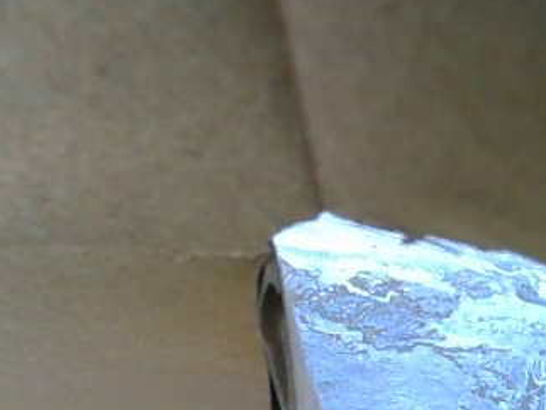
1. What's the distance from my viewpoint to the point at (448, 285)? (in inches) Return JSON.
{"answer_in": 11.7}
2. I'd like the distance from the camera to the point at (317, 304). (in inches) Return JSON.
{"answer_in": 11.6}
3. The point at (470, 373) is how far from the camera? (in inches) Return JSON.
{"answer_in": 10.2}
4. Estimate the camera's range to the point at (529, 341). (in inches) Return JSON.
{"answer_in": 10.6}
